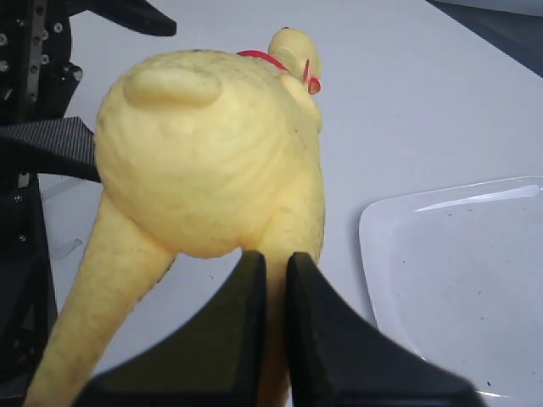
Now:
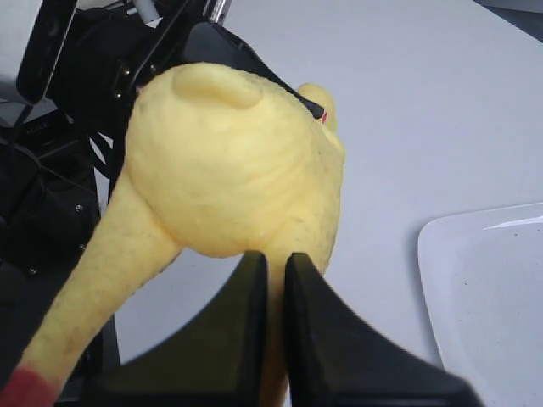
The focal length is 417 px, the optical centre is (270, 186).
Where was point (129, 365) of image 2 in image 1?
on the gripper
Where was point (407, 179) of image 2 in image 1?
[351, 164]
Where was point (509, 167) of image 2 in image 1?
[444, 152]
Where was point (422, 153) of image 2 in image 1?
[365, 140]
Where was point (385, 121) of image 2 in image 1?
[331, 109]
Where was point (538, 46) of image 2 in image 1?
[474, 37]
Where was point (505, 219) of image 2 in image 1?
[439, 200]
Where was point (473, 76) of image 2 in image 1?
[414, 66]
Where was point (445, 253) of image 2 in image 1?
[384, 233]
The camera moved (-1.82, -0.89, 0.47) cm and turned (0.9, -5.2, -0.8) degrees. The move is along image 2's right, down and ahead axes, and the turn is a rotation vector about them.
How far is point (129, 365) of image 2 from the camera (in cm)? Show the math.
Same point in image 1: it moves with the camera, so can't triangulate
Depth ≈ 6.0 cm
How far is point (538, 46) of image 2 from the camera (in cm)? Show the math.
Same point in image 1: (474, 37)
Lens distortion: small
Corrected for the turn = (474, 37) rotated by (-0.9, 5.2, 0.8) degrees = (524, 40)
Disparity in x = 524 − 538 = -14 px
Pixels from centre = 524 − 270 = 254 px
Depth = (focal length × move right − pixels from centre × move ahead) / disparity = (417 × (-1.82) − 254 × 0.47) / (-14) = (-758.94 − 119.38) / (-14) = -878.32 / (-14) = 62.7 cm
